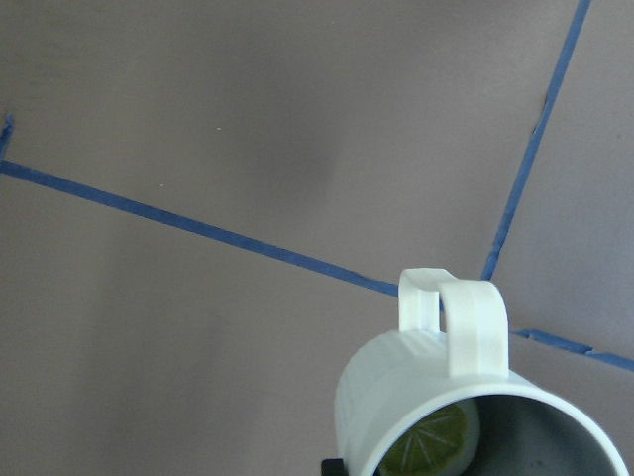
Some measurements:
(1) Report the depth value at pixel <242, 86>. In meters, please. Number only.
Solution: 0.36
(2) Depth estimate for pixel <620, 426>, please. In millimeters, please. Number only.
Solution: 436
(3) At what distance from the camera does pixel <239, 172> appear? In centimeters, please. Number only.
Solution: 36
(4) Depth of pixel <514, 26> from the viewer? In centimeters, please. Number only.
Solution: 38
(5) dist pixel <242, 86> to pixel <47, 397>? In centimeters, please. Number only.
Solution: 29
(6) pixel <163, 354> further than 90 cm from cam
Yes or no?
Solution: no
